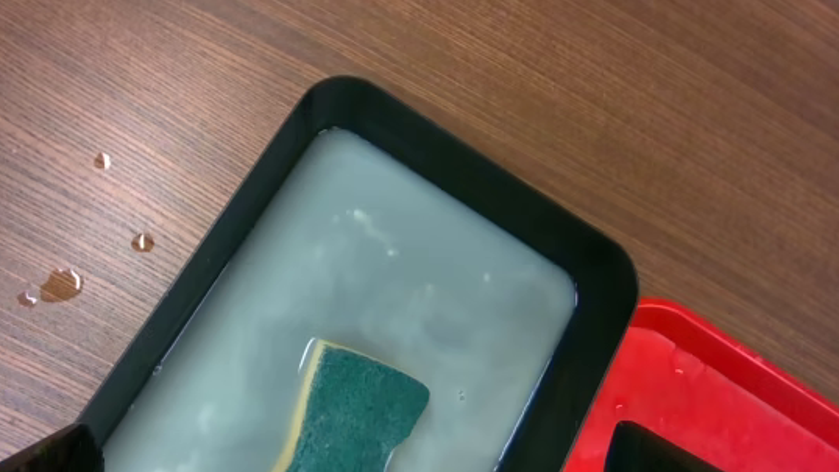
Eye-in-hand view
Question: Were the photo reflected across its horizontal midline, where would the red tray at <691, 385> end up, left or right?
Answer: right

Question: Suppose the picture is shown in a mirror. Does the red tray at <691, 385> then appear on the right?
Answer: no

